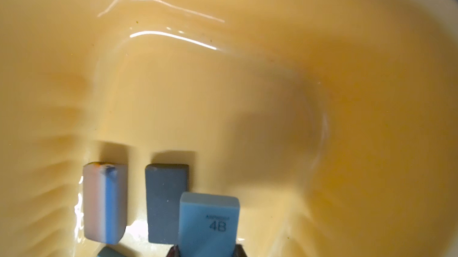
In normalised coordinates running from -1 at the left edge to +1 at the right edge, is the striped eraser located at (104, 177)'s horizontal coordinate positive or negative? negative
Between saying the striped eraser located at (104, 177) is on the photo's right and saying it is on the photo's left, which is the mistake, the first or the second? the first
